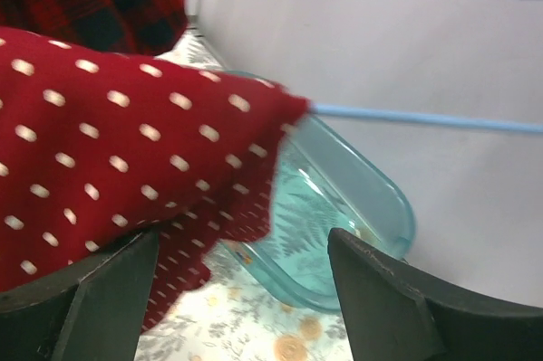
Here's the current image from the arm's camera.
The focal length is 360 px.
To center the gripper on the cloth at (119,13), go left or right? Hmm, left.
How far must I push the gripper forward so the fingertips line up with the cloth at (119,13)? Answer in centimeters. A rough figure will do. It's 30 centimeters.
